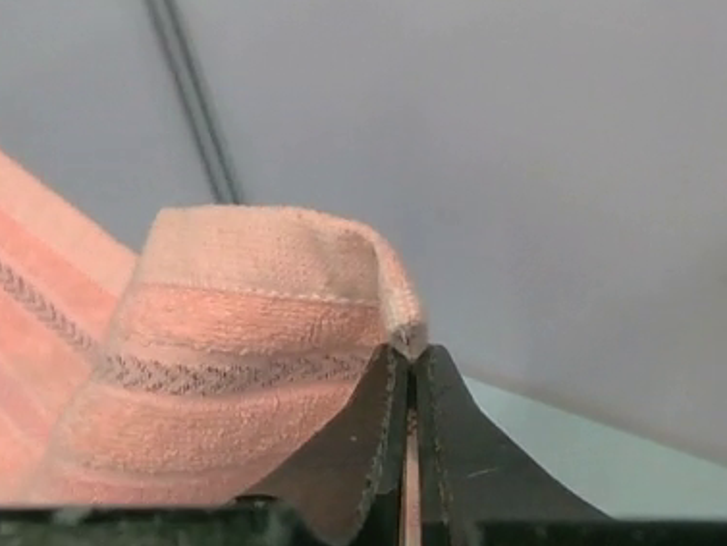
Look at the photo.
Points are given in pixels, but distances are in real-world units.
The segment joining the spot at (205, 68) and the spot at (691, 402) has a length of 67.3 cm.
The segment joining the spot at (107, 207) and the spot at (454, 327) has a length of 44.7 cm.
The segment joining the spot at (130, 149) and the spot at (700, 33) has a length of 66.4 cm.
The picture puts the spot at (107, 207) at a depth of 90.3 cm.
The camera is separated from the spot at (700, 33) by 51.6 cm.
Measured from the camera, the spot at (205, 68) is 89.5 cm away.
